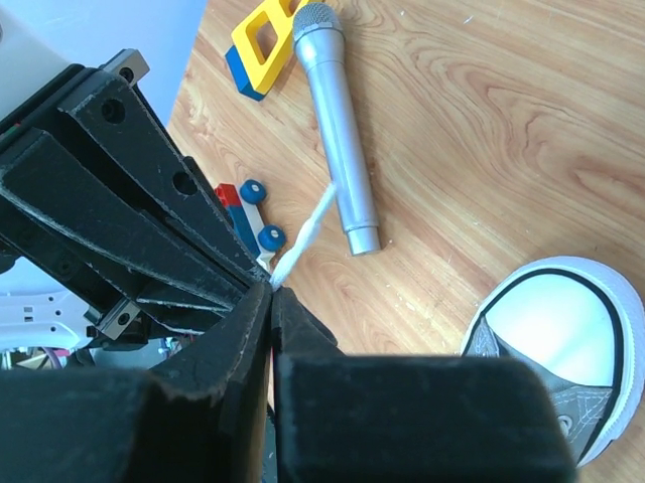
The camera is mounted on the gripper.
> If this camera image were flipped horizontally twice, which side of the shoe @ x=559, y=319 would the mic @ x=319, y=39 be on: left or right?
left
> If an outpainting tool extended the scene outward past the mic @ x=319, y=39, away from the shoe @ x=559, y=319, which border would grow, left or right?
left
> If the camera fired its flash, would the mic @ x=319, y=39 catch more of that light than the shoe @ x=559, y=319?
no
